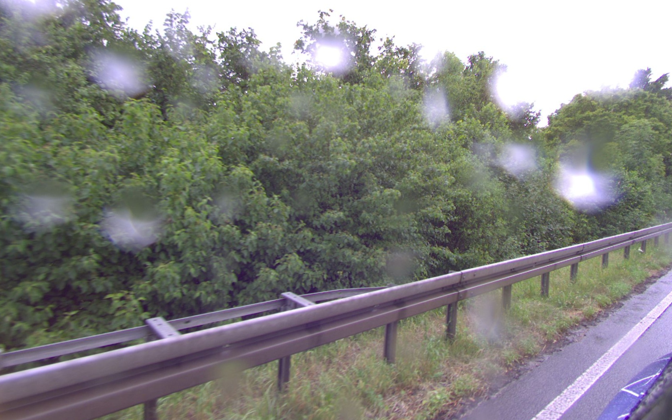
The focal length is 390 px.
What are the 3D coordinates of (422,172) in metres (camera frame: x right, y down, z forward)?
(1.24, -0.52, 5.72)

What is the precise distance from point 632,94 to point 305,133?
29044 millimetres

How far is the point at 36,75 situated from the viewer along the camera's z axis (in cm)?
490

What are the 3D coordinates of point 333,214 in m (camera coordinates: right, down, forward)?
(-0.04, 0.05, 4.32)

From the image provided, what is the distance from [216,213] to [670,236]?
16.0m

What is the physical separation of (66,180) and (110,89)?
305 centimetres

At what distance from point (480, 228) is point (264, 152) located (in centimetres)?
470

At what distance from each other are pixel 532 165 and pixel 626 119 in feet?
60.8

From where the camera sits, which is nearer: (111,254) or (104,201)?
(111,254)

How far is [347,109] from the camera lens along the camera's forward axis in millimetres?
5381

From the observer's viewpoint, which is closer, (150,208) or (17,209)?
(17,209)

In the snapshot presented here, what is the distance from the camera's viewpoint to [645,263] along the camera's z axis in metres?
8.76

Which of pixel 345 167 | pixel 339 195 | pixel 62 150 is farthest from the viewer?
pixel 339 195

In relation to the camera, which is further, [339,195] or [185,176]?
[339,195]

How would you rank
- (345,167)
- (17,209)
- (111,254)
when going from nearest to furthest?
(17,209) → (111,254) → (345,167)

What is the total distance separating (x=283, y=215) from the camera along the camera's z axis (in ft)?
14.0

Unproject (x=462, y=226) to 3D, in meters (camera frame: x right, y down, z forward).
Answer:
(2.98, 0.36, 9.38)

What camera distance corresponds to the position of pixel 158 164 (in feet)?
14.3

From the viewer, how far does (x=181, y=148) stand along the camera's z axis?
396cm

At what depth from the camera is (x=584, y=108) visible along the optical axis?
2925 cm

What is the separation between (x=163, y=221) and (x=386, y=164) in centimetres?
387

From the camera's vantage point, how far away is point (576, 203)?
1217cm

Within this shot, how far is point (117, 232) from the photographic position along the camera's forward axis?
3.66m
